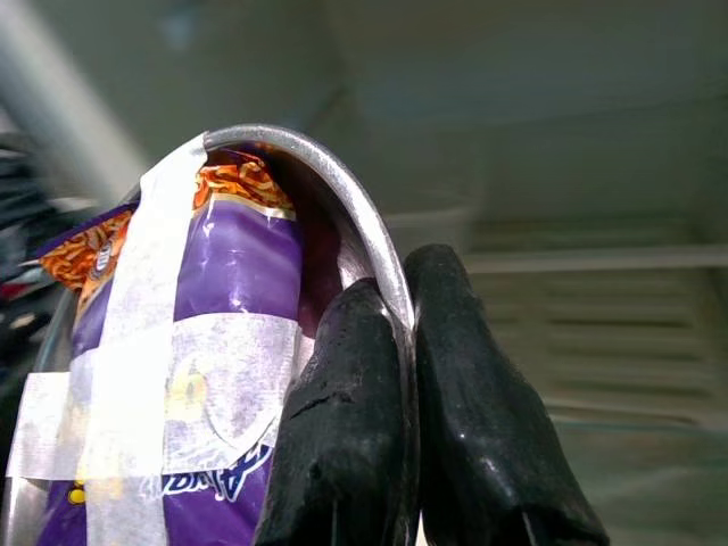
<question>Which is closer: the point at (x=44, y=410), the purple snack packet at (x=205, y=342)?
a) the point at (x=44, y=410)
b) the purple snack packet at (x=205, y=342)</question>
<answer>b</answer>
